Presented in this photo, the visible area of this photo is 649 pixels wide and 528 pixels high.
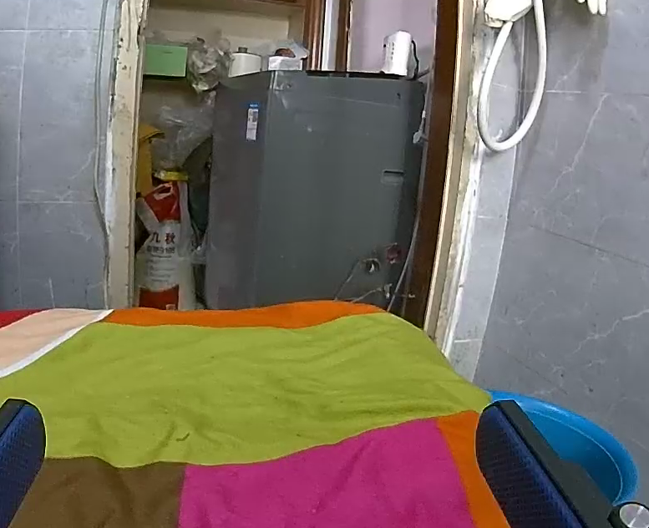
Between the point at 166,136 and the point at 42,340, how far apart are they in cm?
151.6

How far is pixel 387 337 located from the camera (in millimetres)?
479

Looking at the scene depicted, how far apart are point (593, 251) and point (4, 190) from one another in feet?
3.520

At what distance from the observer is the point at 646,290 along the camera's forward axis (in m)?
0.776

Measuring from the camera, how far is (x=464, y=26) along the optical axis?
1020 millimetres

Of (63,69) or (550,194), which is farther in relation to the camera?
(550,194)

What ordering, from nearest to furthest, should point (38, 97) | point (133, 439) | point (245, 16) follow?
point (133, 439)
point (38, 97)
point (245, 16)

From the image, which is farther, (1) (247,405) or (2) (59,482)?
(1) (247,405)

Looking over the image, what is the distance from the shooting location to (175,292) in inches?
70.93

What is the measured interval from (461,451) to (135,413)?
221 millimetres

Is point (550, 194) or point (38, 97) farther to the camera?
point (550, 194)

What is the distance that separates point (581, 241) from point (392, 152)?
64.3cm

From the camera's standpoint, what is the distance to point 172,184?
1765 millimetres

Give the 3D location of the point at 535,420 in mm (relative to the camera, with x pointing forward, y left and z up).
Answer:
(612, -282, -203)

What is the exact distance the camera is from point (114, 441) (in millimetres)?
292

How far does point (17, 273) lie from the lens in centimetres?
77.6

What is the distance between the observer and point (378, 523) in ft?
0.833

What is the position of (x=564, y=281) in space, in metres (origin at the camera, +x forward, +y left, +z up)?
(0.971, -0.494, -0.037)

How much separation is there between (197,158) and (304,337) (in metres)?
1.445

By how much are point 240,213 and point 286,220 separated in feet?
0.545

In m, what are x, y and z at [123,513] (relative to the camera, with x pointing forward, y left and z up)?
(0.233, 0.102, -0.133)

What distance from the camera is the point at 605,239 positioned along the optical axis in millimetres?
866

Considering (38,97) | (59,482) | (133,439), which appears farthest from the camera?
(38,97)
